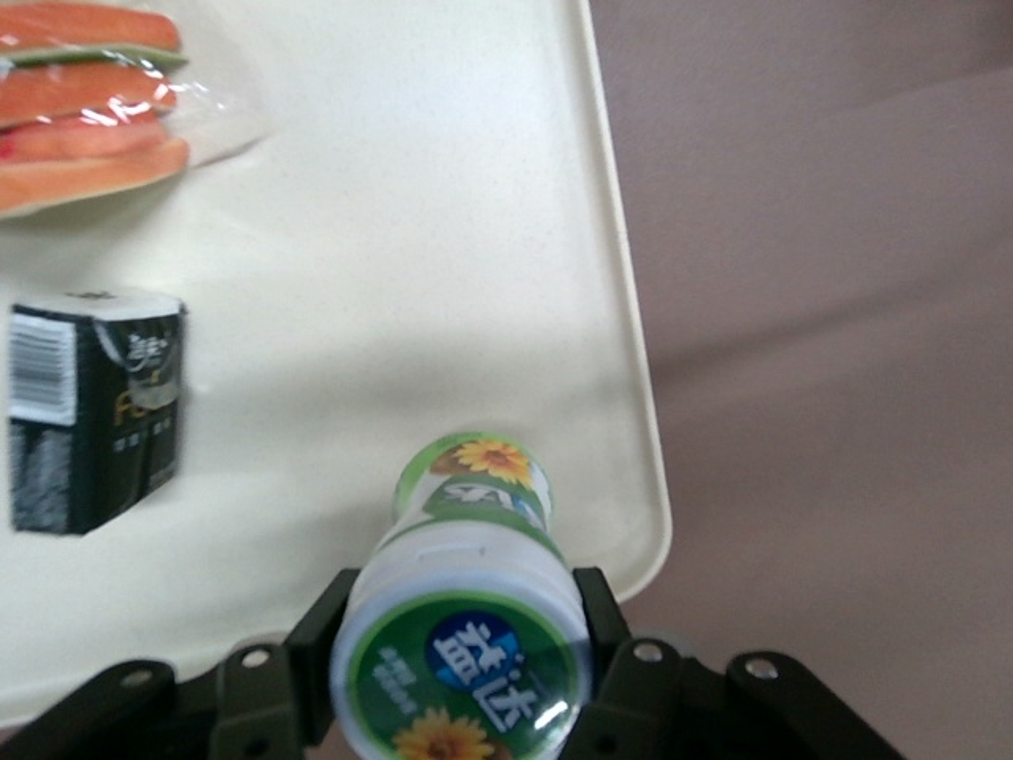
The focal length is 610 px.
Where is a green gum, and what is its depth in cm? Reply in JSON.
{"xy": [464, 610], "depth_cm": 11.4}
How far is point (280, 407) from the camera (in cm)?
23.9
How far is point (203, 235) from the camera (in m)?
0.224
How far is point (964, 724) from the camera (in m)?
0.285
